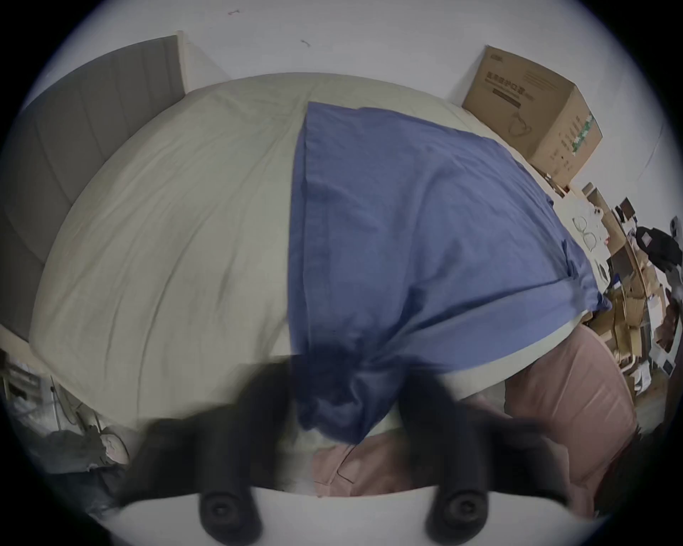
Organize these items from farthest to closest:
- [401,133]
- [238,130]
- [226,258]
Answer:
1. [401,133]
2. [238,130]
3. [226,258]

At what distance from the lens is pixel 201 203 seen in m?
0.160

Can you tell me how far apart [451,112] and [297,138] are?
739 mm

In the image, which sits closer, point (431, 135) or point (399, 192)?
point (399, 192)

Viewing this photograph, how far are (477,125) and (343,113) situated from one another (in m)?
0.675

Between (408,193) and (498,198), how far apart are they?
180 millimetres

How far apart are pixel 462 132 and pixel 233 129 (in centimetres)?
50.0

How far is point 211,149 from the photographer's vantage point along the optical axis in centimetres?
20.8

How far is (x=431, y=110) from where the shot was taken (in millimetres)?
462

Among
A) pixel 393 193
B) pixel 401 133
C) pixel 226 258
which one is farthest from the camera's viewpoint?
pixel 401 133

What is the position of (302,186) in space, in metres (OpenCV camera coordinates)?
(-0.039, -0.087, 0.188)

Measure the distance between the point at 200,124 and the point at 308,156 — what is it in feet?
0.918

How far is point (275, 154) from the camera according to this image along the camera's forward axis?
206mm

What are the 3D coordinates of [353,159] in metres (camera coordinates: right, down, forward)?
(0.014, -0.139, 0.220)

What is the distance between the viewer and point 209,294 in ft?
0.426

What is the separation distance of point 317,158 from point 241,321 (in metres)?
0.192

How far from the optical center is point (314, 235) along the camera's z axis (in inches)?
6.63

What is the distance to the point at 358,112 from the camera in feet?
1.020

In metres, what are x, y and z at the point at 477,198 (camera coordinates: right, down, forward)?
(0.187, -0.104, 0.226)

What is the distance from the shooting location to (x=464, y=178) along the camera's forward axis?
0.801ft

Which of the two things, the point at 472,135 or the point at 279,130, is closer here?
the point at 279,130

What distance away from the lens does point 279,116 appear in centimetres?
27.0

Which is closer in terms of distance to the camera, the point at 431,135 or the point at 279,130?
the point at 279,130
